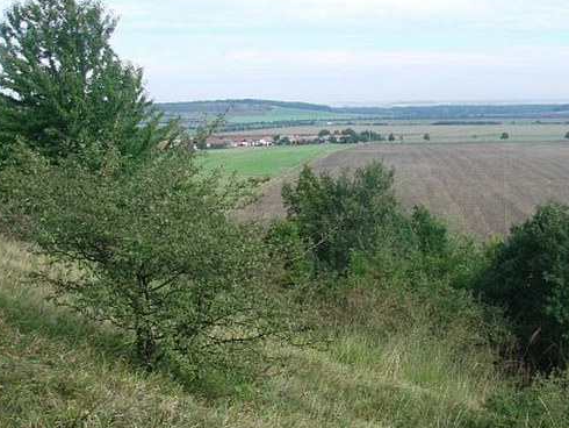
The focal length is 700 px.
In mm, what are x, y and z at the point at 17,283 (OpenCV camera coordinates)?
(-2663, 689, 7189)

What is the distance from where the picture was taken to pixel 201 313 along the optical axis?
5.75 metres

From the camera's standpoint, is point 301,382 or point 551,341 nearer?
point 301,382

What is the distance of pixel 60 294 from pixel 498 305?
18.1 metres

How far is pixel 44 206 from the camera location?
5985mm

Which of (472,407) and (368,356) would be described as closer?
(472,407)

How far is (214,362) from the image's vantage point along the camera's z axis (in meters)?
5.77

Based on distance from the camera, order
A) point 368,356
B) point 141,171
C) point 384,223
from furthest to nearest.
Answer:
point 384,223 → point 368,356 → point 141,171

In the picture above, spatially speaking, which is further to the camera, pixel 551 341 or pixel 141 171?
pixel 551 341

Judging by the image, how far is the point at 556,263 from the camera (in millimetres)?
20581

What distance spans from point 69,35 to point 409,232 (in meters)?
18.1

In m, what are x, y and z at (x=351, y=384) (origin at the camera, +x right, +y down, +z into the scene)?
(0.74, 1.88, 7.74)

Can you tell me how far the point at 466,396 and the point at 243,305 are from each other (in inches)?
165

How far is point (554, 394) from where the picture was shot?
769 centimetres

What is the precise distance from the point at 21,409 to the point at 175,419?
0.91 meters

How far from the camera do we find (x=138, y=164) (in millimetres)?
6950

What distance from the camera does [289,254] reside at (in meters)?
6.87

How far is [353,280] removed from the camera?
16.0 m

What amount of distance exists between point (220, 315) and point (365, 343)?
4944 mm

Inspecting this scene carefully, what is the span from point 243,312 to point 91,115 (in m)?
15.0

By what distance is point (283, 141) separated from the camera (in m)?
69.2

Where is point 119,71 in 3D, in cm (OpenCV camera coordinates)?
(-494, -426, 2114)

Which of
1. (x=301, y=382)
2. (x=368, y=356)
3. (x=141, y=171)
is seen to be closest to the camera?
(x=141, y=171)
